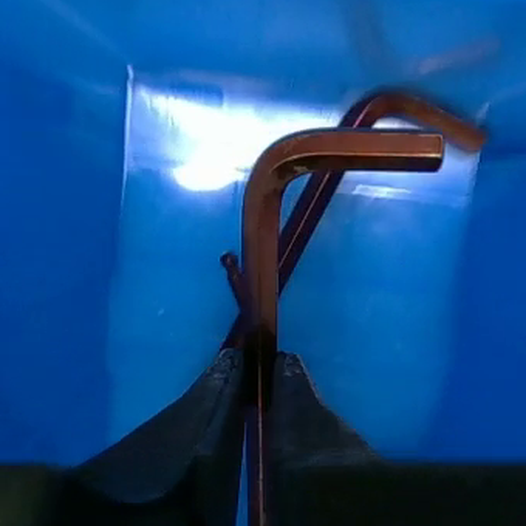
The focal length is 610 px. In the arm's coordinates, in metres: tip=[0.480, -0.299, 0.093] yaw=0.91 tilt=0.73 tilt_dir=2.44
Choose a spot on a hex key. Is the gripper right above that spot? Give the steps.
Hex key: at (336, 149)
Spot straight below the gripper: (262, 312)
Offset right in the picture ≈ 0.014 m
Offset up in the picture ≈ 0.049 m
Picture right, in the arm's axes = (cos(yaw), sin(yaw)) = (cos(0.91), sin(0.91)) = (0.614, 0.790)
Picture up, in the arm's axes = (-sin(yaw), cos(yaw)) = (-0.790, 0.614)
Move = offset right × picture right + offset up × picture up = 0.014 × (0.614, 0.790) + 0.049 × (-0.790, 0.614) = (-0.030, 0.041) m
Goal = tip + move = (0.480, -0.299) + (-0.030, 0.041) = (0.450, -0.258) m
Distance to move = √((-0.030)² + 0.041²) = 0.051 m
Lined up (within 0.02 m)? 0.051 ≥ 0.02, so no
